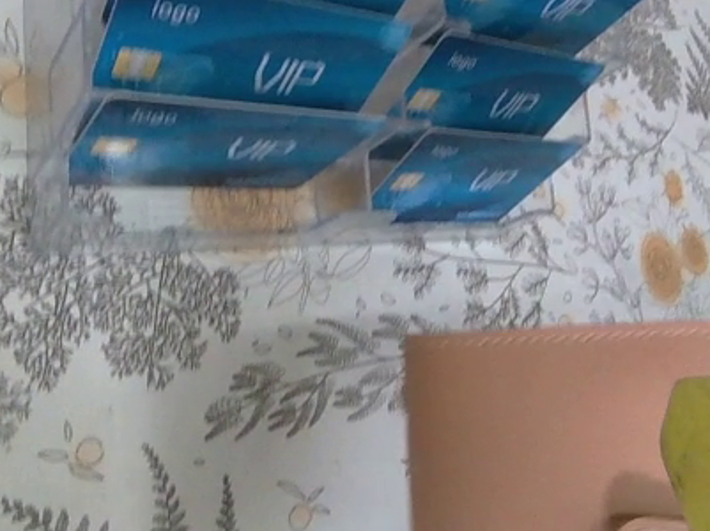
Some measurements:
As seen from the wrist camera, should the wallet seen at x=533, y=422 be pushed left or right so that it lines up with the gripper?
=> left
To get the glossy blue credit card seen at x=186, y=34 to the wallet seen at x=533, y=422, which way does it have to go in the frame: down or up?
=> down
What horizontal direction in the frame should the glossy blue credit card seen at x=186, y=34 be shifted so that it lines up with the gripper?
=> right
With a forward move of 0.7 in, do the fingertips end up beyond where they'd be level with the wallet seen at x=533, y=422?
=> no
